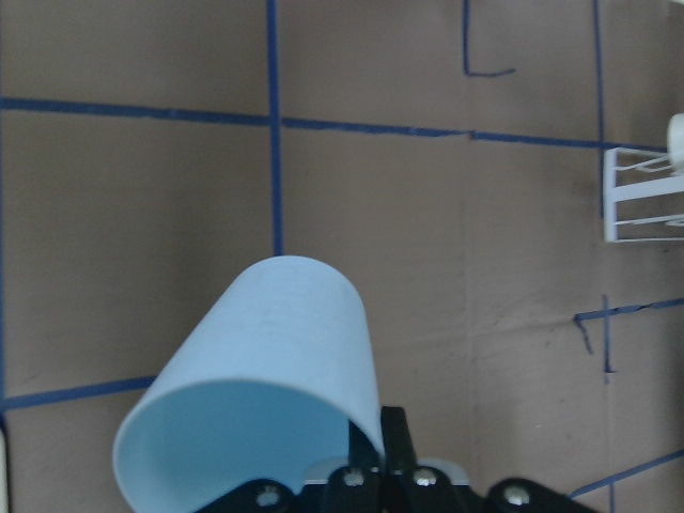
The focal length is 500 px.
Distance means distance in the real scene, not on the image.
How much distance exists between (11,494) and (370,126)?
0.476 metres

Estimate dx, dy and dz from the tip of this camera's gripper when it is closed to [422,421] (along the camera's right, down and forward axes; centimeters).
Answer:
(7.7, 13.0, 40.8)

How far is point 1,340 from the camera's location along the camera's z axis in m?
0.400

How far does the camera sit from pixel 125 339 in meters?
0.443

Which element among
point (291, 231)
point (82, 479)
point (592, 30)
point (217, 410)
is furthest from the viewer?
point (592, 30)

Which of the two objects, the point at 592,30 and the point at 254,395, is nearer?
the point at 254,395

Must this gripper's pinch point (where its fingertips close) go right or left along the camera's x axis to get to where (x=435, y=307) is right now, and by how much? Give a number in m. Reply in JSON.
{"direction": "right", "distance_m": 0.094}

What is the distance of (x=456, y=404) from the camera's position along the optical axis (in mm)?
591

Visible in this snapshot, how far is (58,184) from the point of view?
1.394 feet

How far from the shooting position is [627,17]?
0.755 meters

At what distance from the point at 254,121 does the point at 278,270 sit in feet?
1.179

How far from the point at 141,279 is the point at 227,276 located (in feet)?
0.253

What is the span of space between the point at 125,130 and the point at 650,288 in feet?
2.500

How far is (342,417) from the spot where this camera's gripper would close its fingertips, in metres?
0.032

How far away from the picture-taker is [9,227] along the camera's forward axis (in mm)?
408

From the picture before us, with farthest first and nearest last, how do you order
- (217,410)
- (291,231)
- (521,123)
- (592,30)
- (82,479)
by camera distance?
(592,30) > (521,123) > (291,231) > (82,479) > (217,410)

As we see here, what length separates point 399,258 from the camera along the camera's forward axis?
56.4 centimetres

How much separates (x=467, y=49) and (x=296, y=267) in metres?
0.531

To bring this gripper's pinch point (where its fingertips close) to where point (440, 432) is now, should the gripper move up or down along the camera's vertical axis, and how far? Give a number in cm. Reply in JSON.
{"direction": "down", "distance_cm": 14.5}

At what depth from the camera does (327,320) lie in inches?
6.00

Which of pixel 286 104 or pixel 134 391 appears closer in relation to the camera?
pixel 134 391

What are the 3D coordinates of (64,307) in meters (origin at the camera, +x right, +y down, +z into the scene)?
(-0.239, 0.042, 0.423)

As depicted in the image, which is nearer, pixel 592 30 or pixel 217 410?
pixel 217 410

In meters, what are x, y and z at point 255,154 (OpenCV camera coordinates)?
(-0.089, -0.105, 0.498)

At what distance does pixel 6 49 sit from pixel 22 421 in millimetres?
307

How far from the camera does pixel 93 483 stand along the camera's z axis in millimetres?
424

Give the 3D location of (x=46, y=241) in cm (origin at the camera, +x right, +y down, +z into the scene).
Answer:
(-25.3, -1.5, 41.9)
